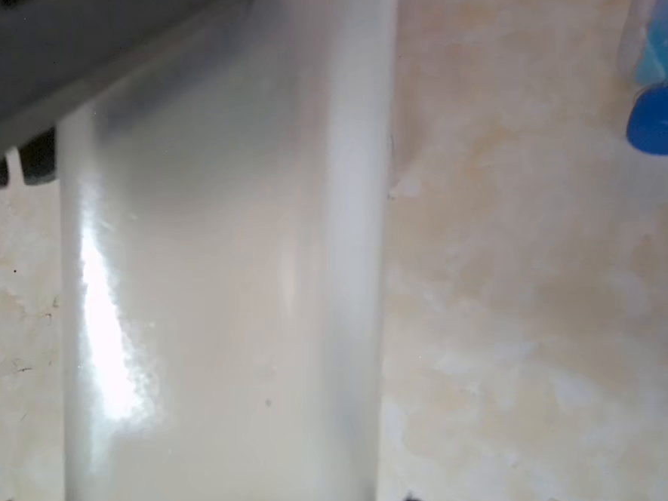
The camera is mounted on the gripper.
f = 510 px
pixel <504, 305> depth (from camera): 32.1 cm
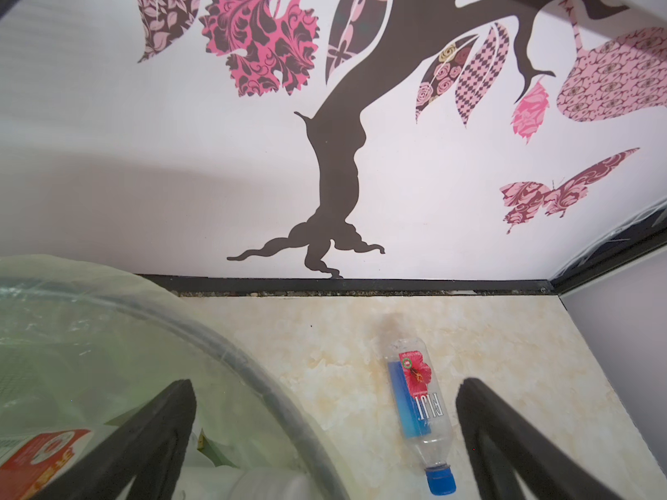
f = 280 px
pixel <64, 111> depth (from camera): 21.6 cm
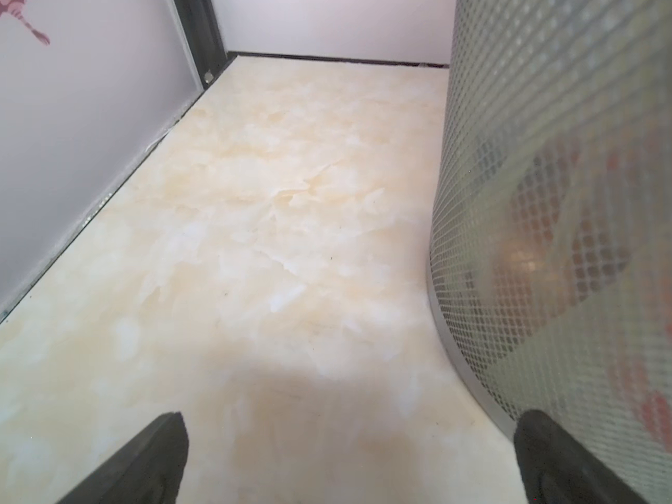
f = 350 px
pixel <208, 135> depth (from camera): 30.8 cm
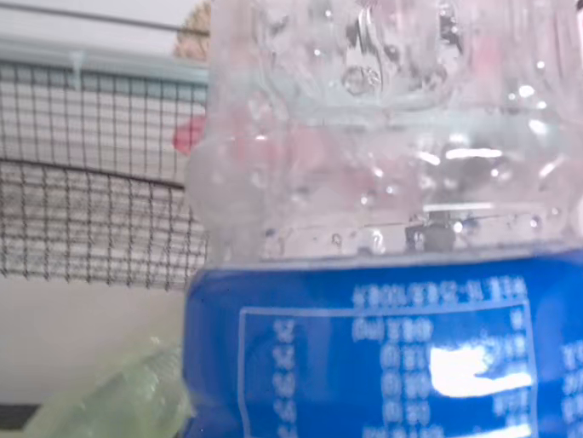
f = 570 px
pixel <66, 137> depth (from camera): 58.5 cm
